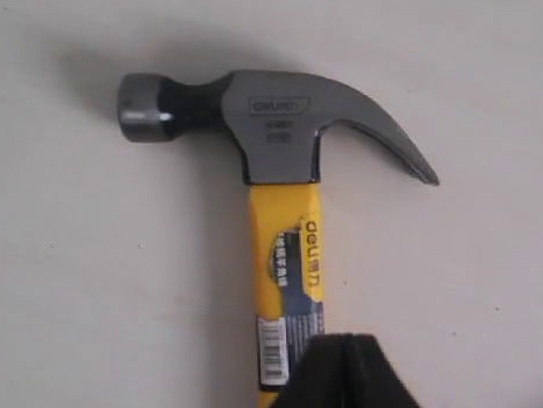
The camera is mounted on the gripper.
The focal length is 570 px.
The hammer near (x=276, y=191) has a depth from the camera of 0.19 meters.
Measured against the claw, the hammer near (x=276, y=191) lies left.
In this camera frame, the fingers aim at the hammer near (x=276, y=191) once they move up.
